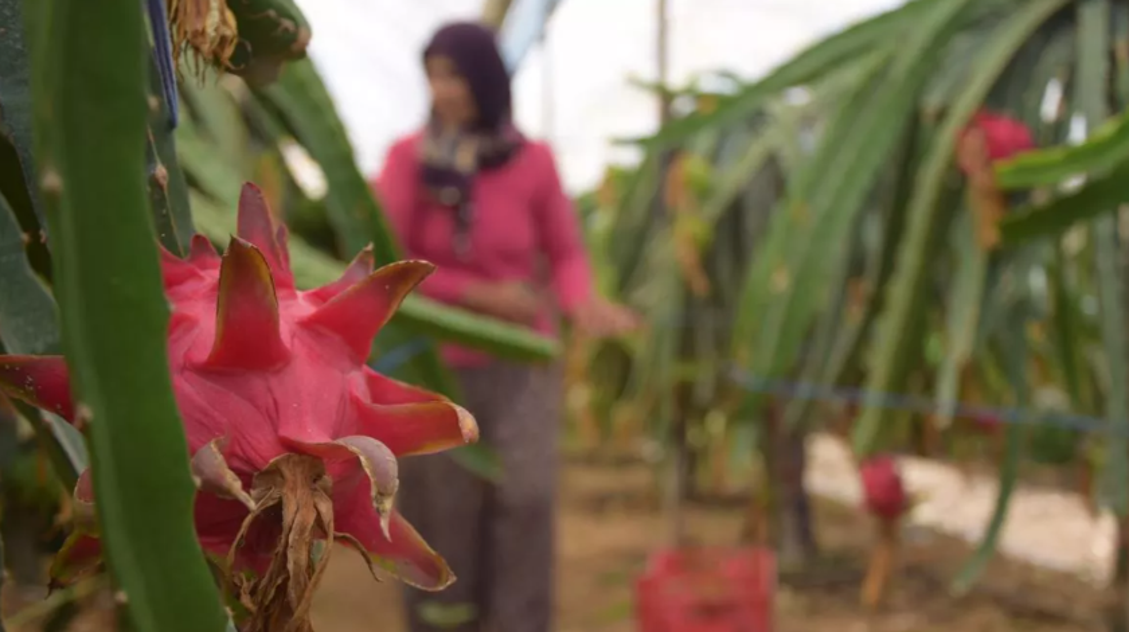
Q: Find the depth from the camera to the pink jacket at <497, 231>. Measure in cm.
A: Approx. 325.9 cm
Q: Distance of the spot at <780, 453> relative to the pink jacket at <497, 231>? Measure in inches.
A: Approx. 60.9 in
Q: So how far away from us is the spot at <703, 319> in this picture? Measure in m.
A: Approx. 4.622 m
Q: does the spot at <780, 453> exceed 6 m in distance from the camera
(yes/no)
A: No
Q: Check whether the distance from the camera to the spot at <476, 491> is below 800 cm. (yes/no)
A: Yes
